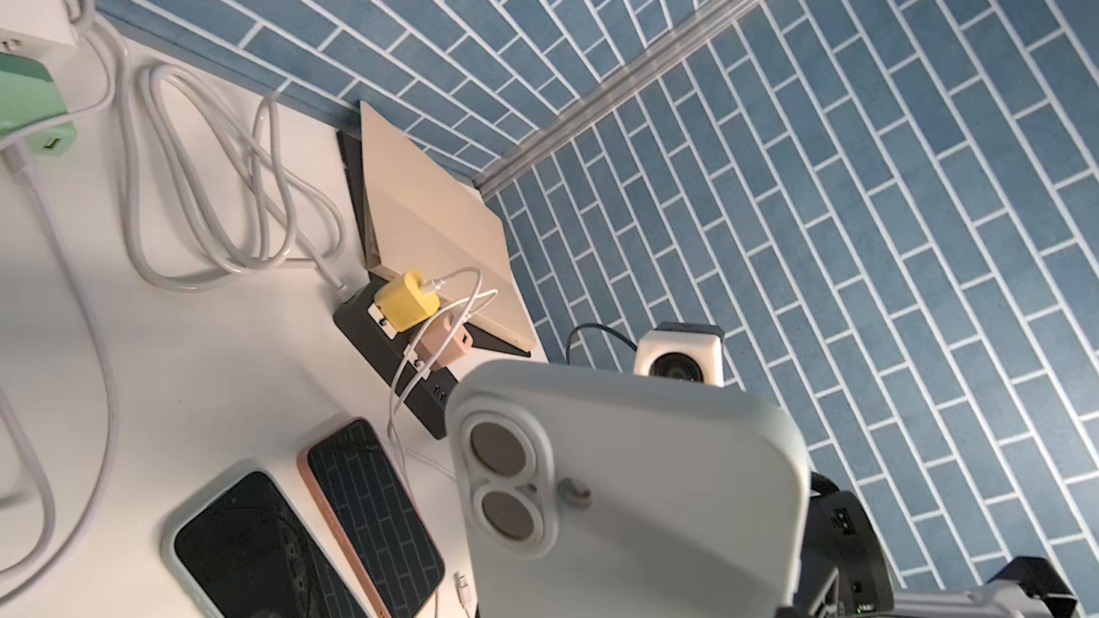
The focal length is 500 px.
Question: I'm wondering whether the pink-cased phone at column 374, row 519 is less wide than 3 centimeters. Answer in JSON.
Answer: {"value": false}

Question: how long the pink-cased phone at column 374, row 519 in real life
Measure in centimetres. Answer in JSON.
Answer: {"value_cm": 14.4}

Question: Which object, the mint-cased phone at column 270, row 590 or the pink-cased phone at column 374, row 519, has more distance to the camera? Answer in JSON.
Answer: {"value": "pink-cased phone"}

